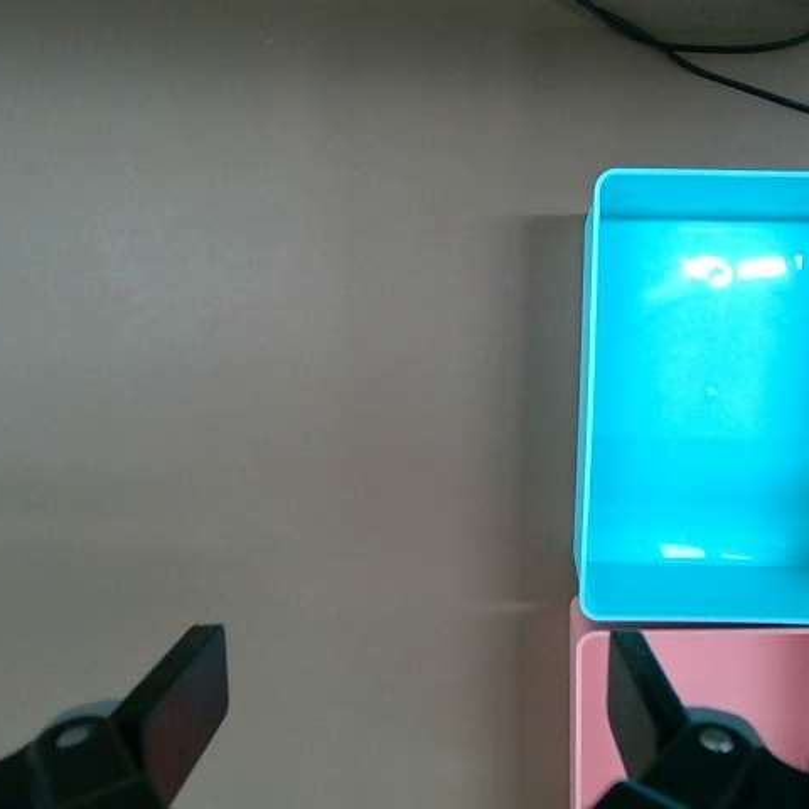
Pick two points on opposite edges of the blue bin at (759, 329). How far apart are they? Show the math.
Real span ≈ 32.3 cm
Edge pixels: (751, 621), (768, 173)
Apparent span = √((768 - 751)² + (621 - 173)²) = 448 px
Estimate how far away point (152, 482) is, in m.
0.574
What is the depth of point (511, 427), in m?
0.565
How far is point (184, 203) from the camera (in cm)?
55.3
